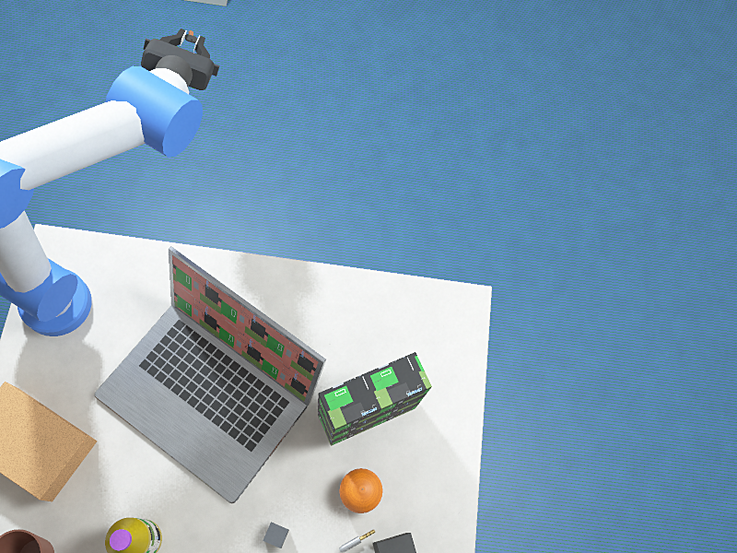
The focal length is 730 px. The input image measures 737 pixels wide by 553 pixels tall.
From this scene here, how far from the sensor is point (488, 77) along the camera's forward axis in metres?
2.671

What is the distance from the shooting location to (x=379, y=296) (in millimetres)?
1429

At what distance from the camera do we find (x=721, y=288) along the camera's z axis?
2448mm

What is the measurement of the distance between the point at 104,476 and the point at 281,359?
1.235 feet

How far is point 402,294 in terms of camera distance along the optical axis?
1434 millimetres

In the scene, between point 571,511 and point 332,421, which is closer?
point 332,421

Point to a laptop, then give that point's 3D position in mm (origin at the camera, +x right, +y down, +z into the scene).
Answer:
(214,382), at (-283, 194, 1337)

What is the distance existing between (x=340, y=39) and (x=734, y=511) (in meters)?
2.052

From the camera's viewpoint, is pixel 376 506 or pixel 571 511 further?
pixel 571 511

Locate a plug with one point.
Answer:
(355, 542)

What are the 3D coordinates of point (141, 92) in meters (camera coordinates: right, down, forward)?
(-0.325, -0.263, 1.042)

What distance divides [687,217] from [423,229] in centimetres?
93.1

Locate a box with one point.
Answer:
[372, 398]

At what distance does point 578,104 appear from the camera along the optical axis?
2.658m

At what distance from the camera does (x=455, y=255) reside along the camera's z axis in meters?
2.421

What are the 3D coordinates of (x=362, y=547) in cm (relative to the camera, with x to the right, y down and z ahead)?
(-1.0, 47.3, 127.0)

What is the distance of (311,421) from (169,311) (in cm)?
34.0

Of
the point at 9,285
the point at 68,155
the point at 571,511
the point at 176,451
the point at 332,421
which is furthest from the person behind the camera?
the point at 571,511

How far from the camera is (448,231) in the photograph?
8.033 ft

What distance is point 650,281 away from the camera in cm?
243.9
